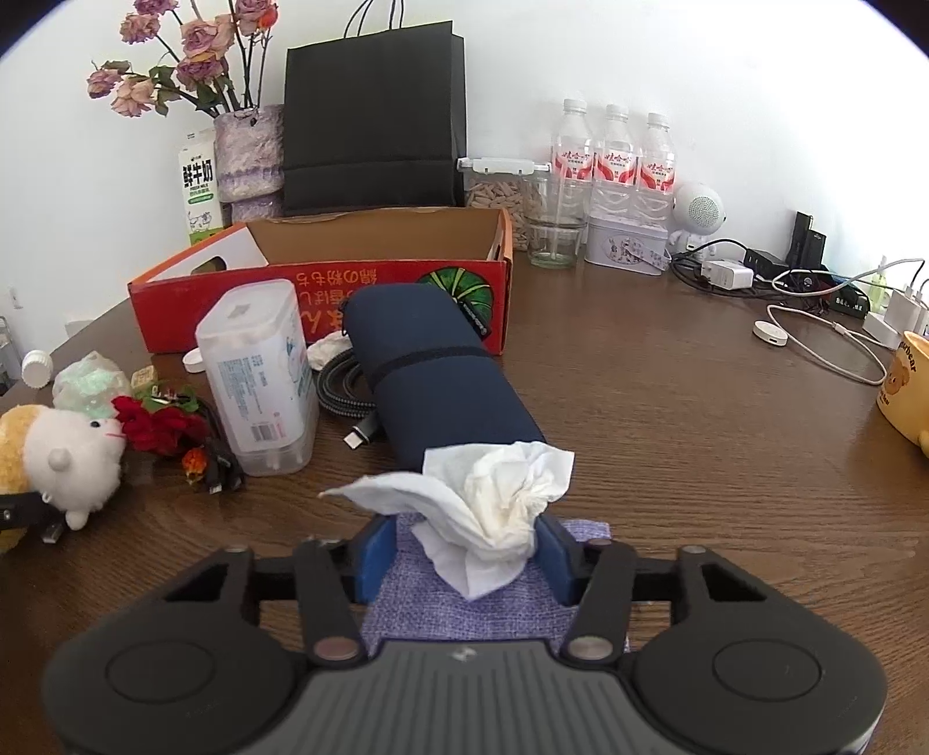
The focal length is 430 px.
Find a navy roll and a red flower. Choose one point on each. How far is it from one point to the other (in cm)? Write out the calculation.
Navy roll: pixel (430, 378), depth ≈ 19.5 cm
Red flower: pixel (157, 427), depth ≈ 19.0 cm
Gap in the image plane ≈ 15.2 cm
Depth gap = 19.5 - 19.0 = 0.5 cm
Straight-line distance = √(gap in the image plane² + depth gap²) = √(15.2² + 0.5²) = 15.2 cm
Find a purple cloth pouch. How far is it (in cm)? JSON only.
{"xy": [459, 604], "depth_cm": 14.6}
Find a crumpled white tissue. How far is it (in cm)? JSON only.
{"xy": [494, 500], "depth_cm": 13.8}
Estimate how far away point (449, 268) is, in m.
0.266
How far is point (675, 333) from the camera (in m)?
0.354
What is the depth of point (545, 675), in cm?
5.0
